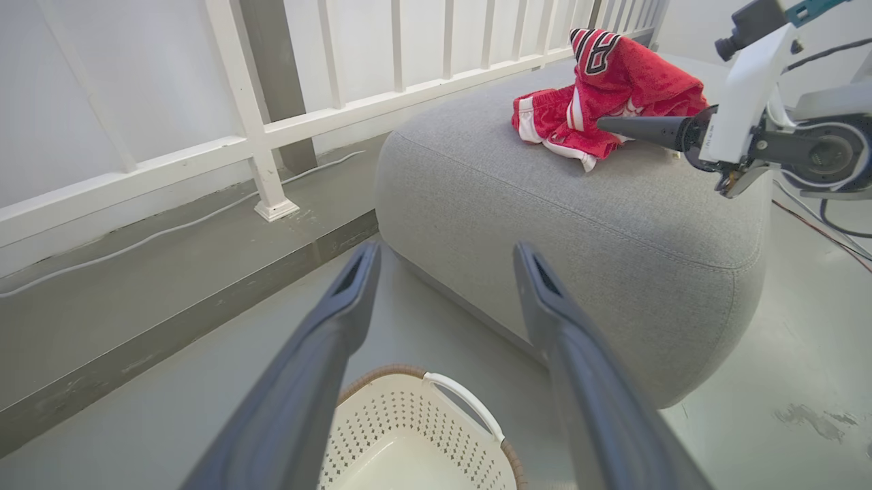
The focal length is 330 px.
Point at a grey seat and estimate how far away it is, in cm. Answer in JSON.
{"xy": [649, 243], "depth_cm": 33.0}
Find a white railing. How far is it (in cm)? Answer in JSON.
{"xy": [253, 150], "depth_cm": 62.4}
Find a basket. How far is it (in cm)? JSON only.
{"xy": [407, 443], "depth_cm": 45.5}
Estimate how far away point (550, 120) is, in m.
0.409
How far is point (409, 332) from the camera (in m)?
0.594
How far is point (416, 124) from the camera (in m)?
0.511
